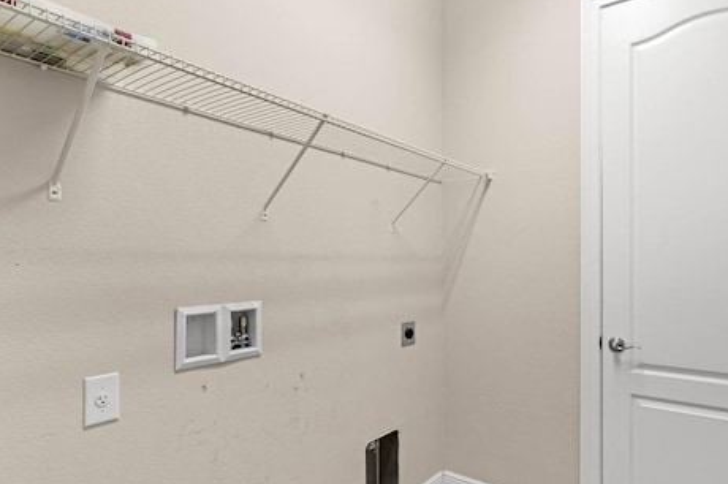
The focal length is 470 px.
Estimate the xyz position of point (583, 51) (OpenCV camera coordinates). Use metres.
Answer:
(0.95, -0.82, 1.98)

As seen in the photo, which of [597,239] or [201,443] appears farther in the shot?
[597,239]

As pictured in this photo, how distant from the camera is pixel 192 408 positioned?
1.38 m

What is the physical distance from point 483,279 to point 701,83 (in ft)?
3.92

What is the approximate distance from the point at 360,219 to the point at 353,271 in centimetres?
22

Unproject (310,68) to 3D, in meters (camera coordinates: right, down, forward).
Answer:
(-0.18, -0.62, 1.77)

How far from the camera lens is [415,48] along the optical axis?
2.30 m

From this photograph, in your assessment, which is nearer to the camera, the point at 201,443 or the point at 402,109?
the point at 201,443

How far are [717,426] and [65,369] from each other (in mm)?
2099

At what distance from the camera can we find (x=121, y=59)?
3.51 feet

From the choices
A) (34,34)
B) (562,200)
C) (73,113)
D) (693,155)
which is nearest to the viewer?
(34,34)

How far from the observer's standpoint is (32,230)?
112cm

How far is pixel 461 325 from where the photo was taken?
2.34m

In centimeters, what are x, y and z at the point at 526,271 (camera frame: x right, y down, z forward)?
(76, 14, 212)

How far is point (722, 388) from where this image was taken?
1594 mm

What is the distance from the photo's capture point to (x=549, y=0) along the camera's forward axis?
6.89 feet

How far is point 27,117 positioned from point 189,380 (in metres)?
0.74

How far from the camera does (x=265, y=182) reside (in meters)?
1.59

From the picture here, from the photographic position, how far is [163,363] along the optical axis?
4.34 feet

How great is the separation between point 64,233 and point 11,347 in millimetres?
265

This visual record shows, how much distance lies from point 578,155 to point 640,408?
109 centimetres

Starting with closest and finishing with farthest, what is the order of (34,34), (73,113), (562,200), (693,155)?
1. (34,34)
2. (73,113)
3. (693,155)
4. (562,200)
